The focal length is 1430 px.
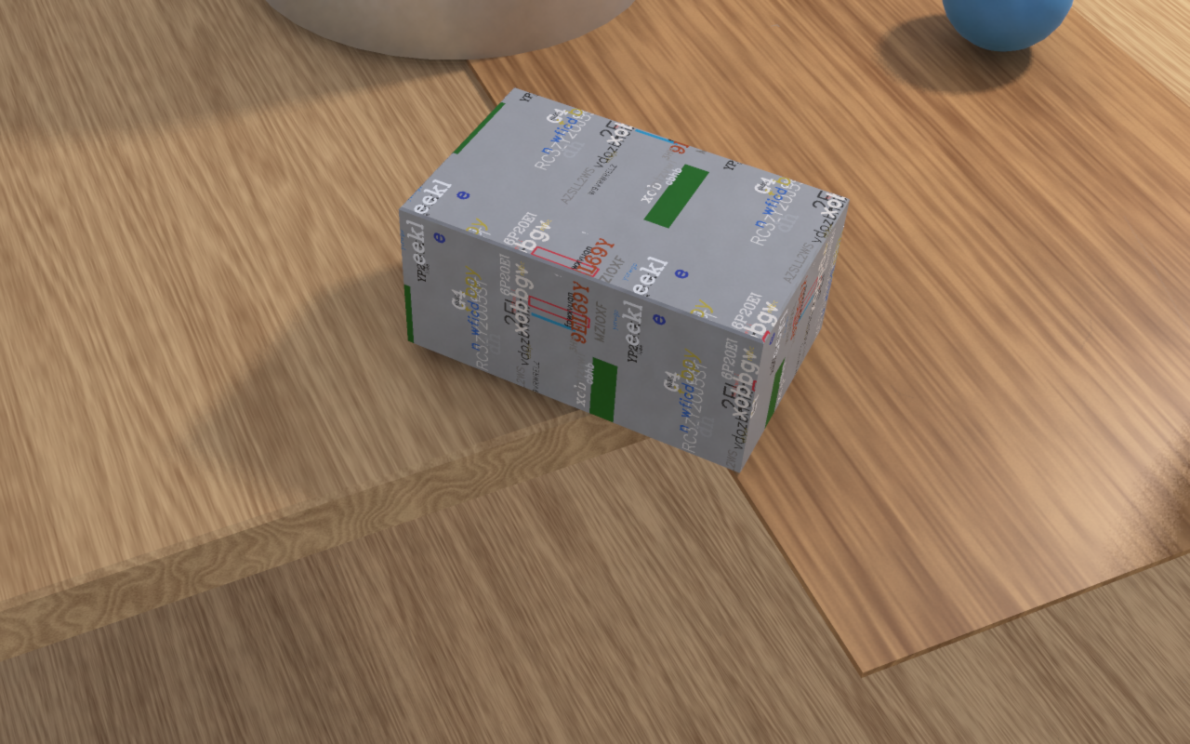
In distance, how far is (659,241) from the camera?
1.454 feet

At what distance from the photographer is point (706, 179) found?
18.32 inches

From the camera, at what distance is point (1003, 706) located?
139.8 centimetres

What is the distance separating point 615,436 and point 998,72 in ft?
0.859

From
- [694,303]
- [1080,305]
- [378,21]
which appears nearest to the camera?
[694,303]

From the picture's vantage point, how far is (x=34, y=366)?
48.1 cm

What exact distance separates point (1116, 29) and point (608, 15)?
0.770ft

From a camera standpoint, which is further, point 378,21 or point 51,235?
point 378,21

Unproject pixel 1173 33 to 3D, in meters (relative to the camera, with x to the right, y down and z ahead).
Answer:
(0.266, -0.155, 0.656)

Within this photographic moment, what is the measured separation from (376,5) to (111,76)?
115 millimetres

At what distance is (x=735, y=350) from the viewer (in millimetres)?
422

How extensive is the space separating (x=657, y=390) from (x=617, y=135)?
9.1 cm

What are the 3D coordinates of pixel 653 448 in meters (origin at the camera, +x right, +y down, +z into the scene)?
(0.065, 0.086, 1.609)

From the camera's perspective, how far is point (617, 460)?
159.4 cm

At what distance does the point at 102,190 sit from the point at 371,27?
0.134 m

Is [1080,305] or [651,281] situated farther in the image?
[1080,305]

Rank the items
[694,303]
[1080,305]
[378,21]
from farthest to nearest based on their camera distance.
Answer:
[378,21] → [1080,305] → [694,303]

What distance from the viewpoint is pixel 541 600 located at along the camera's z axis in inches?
57.48

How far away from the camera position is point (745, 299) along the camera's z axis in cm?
42.6

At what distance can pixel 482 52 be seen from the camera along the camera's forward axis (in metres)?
0.611

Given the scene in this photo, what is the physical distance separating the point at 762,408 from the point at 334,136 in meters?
0.227

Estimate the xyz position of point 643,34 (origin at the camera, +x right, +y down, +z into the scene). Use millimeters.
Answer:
(22, -149, 631)
